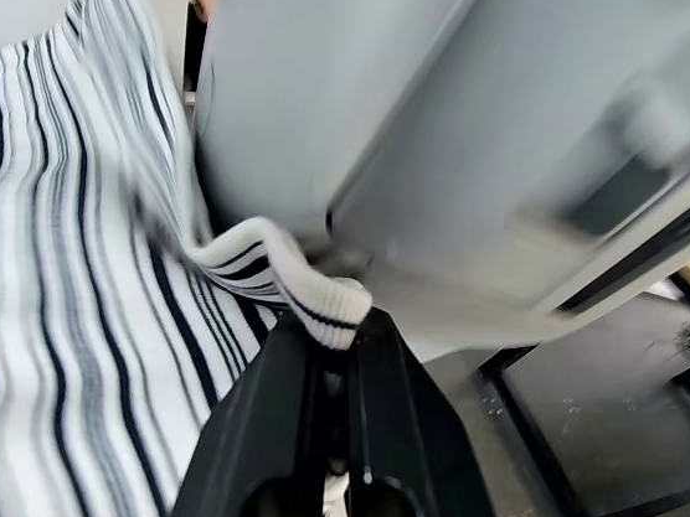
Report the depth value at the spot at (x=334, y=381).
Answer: I'd say 0.067 m.
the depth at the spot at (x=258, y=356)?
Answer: I'd say 0.067 m.
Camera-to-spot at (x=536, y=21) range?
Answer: Roughly 0.077 m from the viewpoint.
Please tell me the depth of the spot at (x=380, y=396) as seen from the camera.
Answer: The spot at (x=380, y=396) sits about 0.059 m away.
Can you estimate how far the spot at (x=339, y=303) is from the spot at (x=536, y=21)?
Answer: Approximately 0.067 m.
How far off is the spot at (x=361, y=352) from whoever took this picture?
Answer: Depth: 0.065 m.
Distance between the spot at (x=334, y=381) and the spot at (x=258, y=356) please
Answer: 0.014 m or so.
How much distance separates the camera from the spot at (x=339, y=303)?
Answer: Somewhere near 0.069 m.
